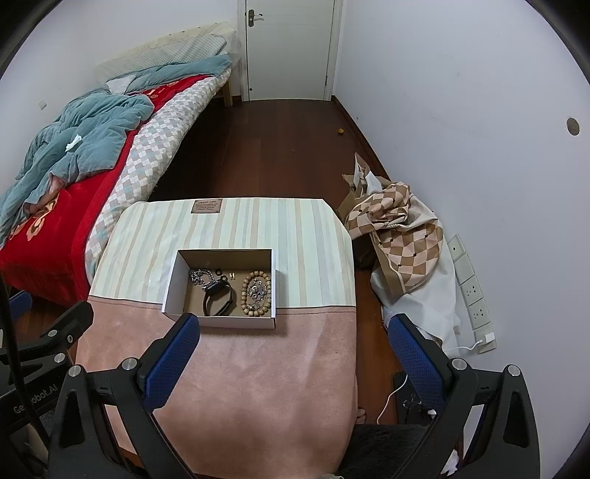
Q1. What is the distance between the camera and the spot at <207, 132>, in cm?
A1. Maybe 159.5 centimeters.

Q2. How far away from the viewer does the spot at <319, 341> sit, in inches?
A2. I'd estimate 14.7 inches.

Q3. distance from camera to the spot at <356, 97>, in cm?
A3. That's 148.1 centimeters.

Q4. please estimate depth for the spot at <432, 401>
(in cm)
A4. The spot at <432, 401> sits about 6.1 centimeters away.

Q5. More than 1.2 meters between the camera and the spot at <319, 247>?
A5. no

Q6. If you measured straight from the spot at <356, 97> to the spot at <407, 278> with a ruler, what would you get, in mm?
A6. ~1557 millimeters

